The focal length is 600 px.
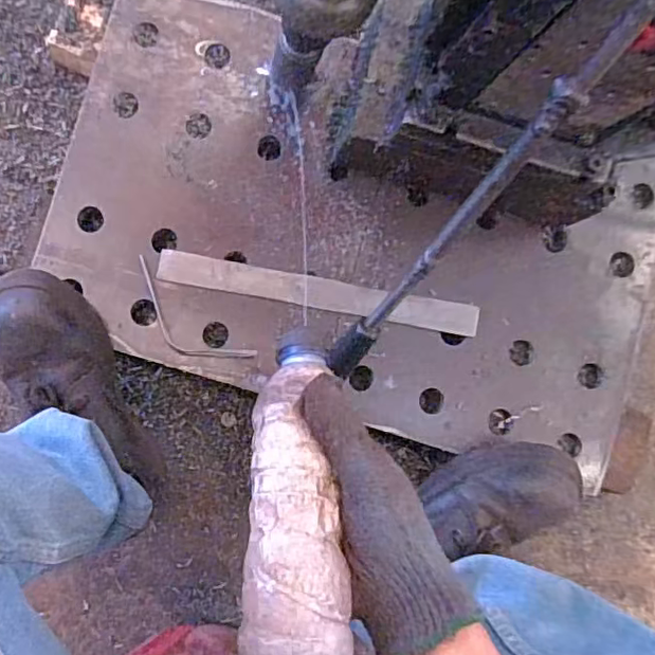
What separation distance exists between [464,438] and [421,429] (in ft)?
0.146

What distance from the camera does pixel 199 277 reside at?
584 millimetres

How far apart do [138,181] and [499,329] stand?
1.297 feet

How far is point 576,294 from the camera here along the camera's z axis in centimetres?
68.9

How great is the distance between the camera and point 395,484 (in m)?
0.336

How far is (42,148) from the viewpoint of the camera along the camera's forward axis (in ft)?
2.140

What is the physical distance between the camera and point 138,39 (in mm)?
606

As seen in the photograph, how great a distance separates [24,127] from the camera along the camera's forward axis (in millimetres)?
651

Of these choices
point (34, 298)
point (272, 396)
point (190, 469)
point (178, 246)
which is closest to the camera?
point (272, 396)

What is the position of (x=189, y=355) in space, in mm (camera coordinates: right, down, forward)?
(-139, 29, 576)

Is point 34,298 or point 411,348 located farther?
point 411,348

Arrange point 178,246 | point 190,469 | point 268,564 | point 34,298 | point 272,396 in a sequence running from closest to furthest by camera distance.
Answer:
point 268,564, point 272,396, point 34,298, point 178,246, point 190,469

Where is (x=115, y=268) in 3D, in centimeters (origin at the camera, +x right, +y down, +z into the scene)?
(-21.0, -5.8, 56.6)

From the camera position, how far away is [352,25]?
1.646 ft

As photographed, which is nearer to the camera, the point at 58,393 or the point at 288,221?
the point at 58,393

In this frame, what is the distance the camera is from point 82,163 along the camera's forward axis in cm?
57.4

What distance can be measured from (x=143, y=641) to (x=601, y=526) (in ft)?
1.821

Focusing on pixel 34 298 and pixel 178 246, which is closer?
pixel 34 298

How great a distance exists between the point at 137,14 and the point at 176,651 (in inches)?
26.40

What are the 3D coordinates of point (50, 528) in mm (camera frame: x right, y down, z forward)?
(-168, 122, 327)

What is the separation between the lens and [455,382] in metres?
0.635

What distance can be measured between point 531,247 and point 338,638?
489 mm

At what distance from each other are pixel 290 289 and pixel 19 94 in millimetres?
396
